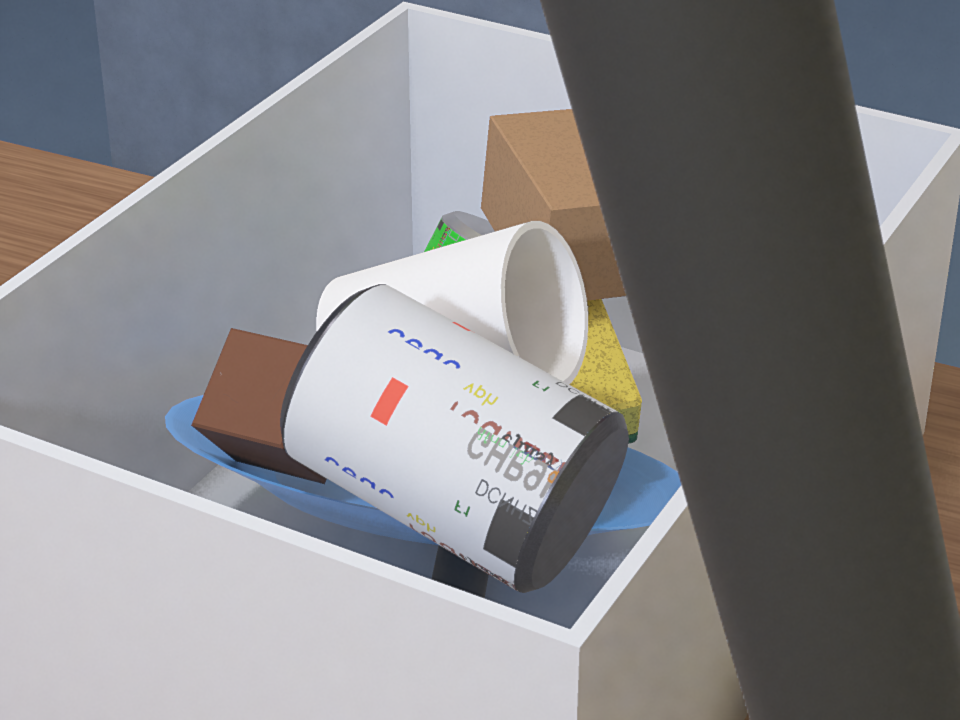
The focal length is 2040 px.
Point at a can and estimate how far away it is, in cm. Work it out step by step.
Position in the image: (453, 436)
Opposite edges: (305, 351), (597, 518)
Size in the image = sqrt((597 - 305)^2 + (518 - 351)^2) = 336 px
Actual size ≈ 12.5 cm
Distance = focal length * actual size / size in the image = 2040 * 12.5 / 336 = 75.9 cm
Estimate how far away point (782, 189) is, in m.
0.39
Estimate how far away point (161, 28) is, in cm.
242.3
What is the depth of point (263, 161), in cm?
96.0
